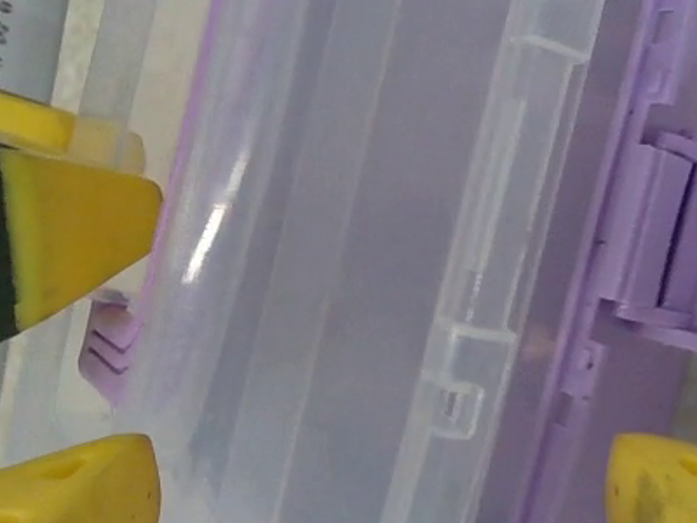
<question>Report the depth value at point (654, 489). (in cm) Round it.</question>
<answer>8 cm</answer>
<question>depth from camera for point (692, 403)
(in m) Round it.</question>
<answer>0.19 m</answer>
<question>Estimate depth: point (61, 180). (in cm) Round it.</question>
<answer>14 cm</answer>
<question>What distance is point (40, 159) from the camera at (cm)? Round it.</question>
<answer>14 cm</answer>
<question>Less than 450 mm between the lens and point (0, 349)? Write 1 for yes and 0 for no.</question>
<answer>0</answer>
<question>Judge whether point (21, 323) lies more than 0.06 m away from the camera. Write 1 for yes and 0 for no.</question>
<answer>1</answer>
